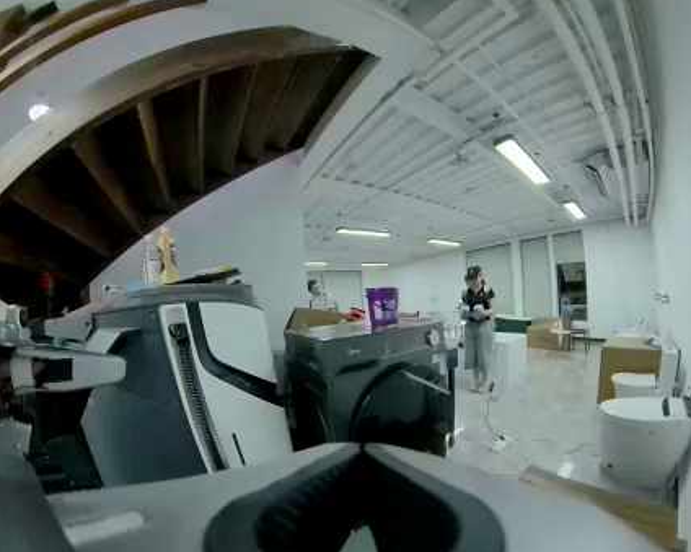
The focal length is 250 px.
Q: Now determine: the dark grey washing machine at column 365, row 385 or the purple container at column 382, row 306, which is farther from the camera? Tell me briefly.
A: Farther: the purple container
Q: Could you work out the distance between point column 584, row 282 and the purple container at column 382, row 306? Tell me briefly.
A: Straight line: 544.6 centimeters.
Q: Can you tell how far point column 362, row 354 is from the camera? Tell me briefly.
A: Its depth is about 79.7 centimeters.
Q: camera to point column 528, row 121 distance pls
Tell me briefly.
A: Roughly 187.5 centimeters.
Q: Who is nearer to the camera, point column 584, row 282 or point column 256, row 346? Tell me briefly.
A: That would be point column 256, row 346.
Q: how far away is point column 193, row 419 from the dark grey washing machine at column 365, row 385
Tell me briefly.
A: They're about 56.0 centimeters apart.
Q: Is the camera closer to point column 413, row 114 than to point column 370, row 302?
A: No
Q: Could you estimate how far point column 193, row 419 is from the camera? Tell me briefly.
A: The camera is 56.9 centimeters from point column 193, row 419.
